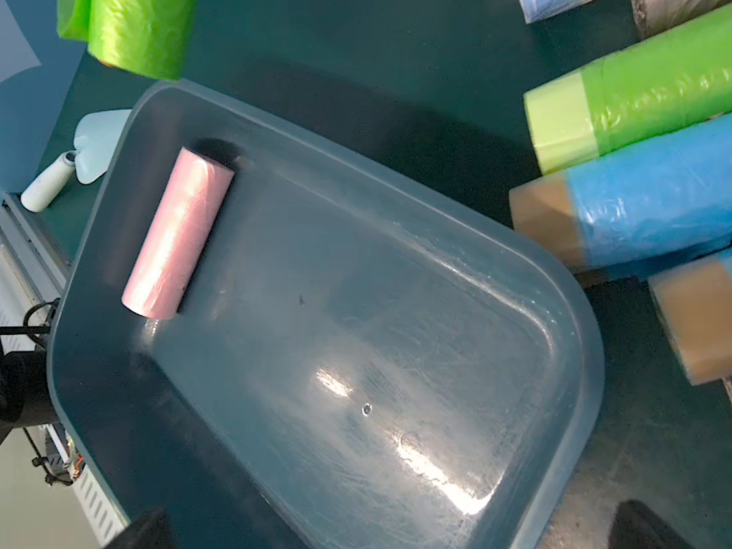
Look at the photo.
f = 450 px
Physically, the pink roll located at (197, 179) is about 0.127m in length.
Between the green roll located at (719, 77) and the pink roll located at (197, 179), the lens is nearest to the green roll.
